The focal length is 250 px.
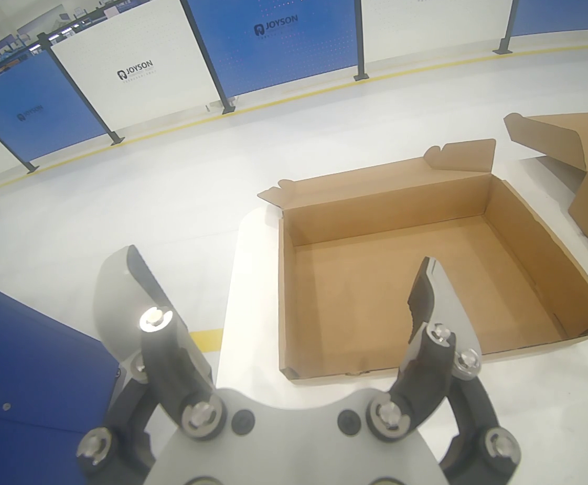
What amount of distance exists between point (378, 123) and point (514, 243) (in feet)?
6.782

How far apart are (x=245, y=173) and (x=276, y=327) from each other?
1.876 metres

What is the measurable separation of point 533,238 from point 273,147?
2.141 meters

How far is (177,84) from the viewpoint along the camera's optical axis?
2800mm

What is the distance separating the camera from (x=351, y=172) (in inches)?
23.44

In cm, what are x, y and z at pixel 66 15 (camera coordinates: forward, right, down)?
(252.9, -253.9, -252.3)

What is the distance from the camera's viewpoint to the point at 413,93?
90.20 inches

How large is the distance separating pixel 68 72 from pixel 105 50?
56.6cm

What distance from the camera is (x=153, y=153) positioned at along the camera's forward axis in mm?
2719

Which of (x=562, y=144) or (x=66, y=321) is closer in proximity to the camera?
(x=562, y=144)

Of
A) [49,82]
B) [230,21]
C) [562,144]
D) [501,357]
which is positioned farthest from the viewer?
[49,82]

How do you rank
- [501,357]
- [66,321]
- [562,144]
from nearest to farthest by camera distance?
[501,357], [562,144], [66,321]

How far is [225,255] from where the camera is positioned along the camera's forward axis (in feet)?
4.970

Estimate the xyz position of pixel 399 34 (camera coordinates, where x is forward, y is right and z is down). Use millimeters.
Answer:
(2426, 1065, -2101)

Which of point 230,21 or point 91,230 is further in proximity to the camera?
point 230,21

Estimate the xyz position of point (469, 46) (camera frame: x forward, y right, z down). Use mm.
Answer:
(2508, 1875, -2107)

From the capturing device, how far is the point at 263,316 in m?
0.349

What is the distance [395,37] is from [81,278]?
349.1cm

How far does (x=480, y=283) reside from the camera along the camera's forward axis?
30.8 centimetres

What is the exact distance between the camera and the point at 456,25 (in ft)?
7.659

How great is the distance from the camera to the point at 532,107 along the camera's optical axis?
5.757 feet

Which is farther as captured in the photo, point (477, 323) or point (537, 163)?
point (537, 163)

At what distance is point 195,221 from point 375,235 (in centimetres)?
163.0
